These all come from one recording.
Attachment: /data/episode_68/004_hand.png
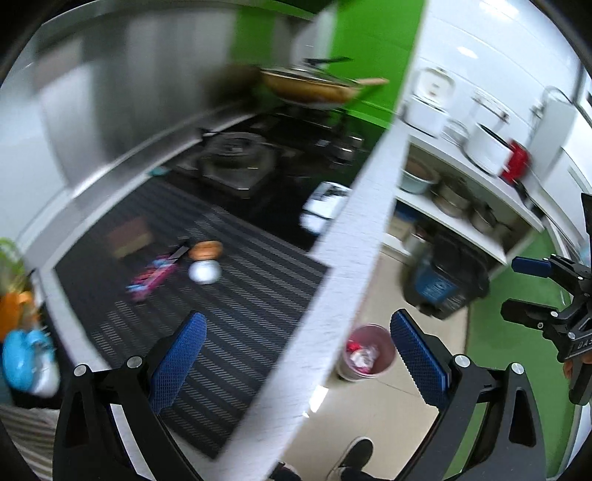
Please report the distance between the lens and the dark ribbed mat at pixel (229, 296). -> About 11.0 in.
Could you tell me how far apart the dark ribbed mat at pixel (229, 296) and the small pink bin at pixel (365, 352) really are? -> Just about 31.6 in.
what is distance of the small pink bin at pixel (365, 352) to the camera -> Roughly 34.7 in from the viewpoint.
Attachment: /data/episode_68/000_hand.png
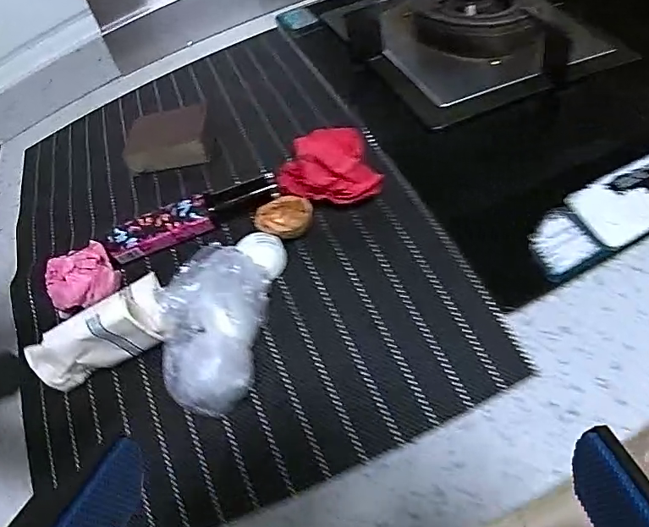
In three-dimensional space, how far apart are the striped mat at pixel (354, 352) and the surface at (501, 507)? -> My estimate is 4.5 in.
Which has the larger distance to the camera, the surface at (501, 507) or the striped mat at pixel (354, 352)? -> The striped mat at pixel (354, 352), it's more distant.
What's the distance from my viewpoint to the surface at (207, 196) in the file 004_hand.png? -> About 15.1 in from the camera.
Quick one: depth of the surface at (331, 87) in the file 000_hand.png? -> Somewhere near 16.7 in.
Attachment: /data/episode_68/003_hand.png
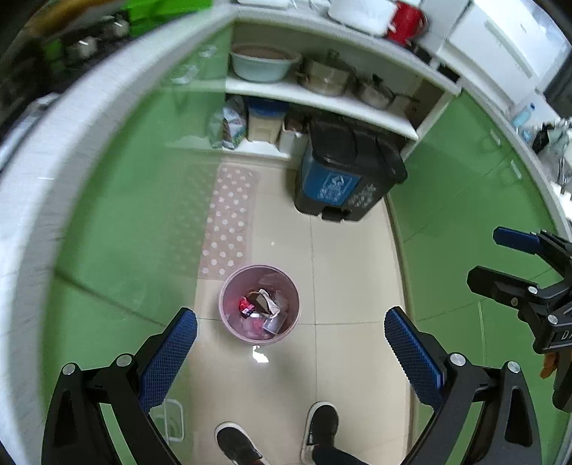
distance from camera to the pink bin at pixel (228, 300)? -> The camera is 24.1 in from the pink bin at pixel (228, 300).
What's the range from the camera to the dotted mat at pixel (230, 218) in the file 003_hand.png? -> Approximately 38.8 in.
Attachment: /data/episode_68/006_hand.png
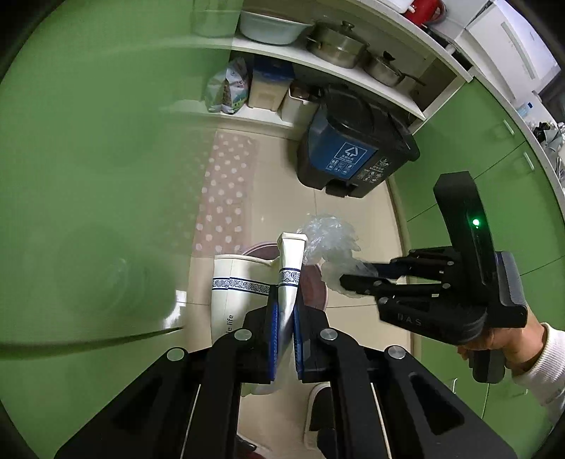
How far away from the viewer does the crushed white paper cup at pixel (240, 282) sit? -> The camera is 5.6 in from the crushed white paper cup at pixel (240, 282).
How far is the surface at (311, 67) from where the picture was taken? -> The surface at (311, 67) sits about 24.4 in away.
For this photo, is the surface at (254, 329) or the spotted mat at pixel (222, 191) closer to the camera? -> The nearer one is the surface at (254, 329).
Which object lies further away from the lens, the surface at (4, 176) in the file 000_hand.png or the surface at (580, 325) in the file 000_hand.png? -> The surface at (4, 176) in the file 000_hand.png, by depth.
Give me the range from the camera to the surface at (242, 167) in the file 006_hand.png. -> Around 33.5 in.
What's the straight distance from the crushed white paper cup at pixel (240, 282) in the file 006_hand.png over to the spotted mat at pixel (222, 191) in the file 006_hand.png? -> 27.8 in
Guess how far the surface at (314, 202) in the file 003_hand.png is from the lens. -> Its depth is about 39.1 in.
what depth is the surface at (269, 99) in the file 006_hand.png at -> It's 32.4 in away.
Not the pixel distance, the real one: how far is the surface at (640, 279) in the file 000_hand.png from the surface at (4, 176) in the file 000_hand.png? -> The distance is about 22.6 in.
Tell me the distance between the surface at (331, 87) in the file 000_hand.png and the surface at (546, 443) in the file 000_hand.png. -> About 12.8 in apart.
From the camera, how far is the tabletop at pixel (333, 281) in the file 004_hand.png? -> I'd estimate 12.4 in.
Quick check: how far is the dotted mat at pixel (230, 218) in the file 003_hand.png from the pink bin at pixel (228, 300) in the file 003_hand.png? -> Somewhere around 18.0 in.
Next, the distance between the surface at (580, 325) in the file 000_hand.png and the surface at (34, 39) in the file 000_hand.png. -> My estimate is 22.4 in.
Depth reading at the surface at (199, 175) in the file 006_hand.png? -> Its depth is about 24.6 in.
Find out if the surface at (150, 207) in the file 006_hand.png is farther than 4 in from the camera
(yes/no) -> yes
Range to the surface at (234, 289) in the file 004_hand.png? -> The camera is 11.3 in from the surface at (234, 289) in the file 004_hand.png.
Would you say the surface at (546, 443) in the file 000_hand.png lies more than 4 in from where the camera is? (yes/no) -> yes
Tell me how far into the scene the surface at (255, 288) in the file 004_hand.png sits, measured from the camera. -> About 11.5 in.
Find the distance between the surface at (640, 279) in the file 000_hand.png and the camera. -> About 10.6 in.
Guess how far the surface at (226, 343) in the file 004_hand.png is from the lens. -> Close to 9.5 in.
